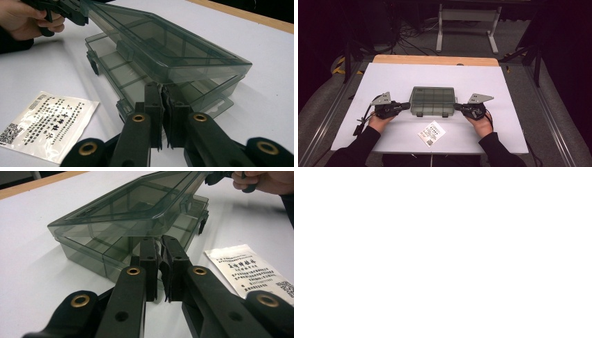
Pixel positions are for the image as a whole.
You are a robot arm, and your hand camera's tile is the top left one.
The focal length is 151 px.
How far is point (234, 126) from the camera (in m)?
0.16
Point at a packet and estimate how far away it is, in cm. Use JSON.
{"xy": [48, 123], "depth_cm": 17.8}
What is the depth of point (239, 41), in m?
0.28
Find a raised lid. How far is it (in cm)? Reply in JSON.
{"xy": [165, 44], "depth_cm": 26.7}
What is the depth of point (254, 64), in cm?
23.2
